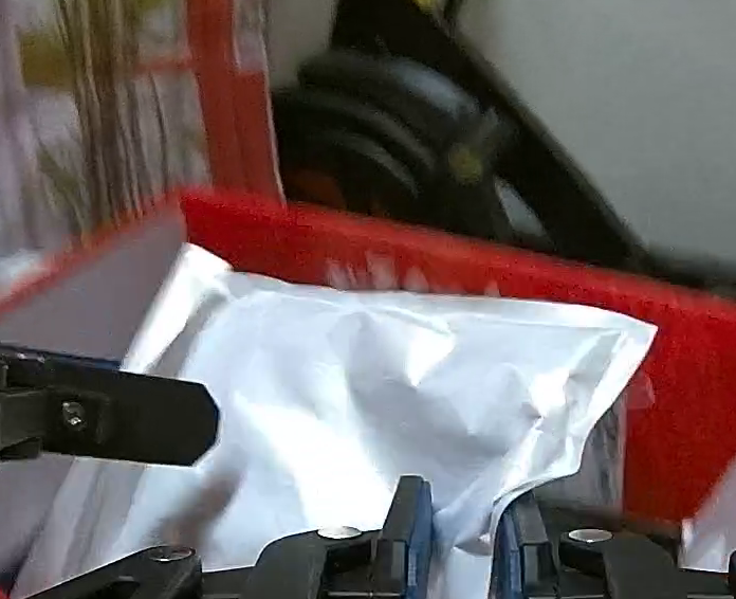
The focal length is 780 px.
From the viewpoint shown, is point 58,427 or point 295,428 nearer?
point 58,427

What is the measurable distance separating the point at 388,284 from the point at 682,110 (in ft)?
2.65

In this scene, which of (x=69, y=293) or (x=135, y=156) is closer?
(x=69, y=293)

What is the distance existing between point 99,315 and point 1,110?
330 mm

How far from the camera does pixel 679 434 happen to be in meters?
0.31

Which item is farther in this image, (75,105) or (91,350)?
(75,105)

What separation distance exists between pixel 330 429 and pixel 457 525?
0.04m

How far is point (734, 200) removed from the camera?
1.00m

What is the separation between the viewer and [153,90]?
718 mm

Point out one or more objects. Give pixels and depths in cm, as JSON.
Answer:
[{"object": "silvery foil pouch", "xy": [386, 400], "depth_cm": 15.3}]

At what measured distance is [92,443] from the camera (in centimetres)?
13.8

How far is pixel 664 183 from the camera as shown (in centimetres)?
105.1

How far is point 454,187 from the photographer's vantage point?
0.87 meters

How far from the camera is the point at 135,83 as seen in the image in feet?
2.30

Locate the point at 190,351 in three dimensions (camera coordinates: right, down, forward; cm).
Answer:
(-4.1, 1.2, 18.1)

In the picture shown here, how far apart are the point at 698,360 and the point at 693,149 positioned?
81.7 cm

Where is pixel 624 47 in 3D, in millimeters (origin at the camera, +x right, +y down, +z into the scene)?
(345, -349, 1007)

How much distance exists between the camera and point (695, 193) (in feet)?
3.39
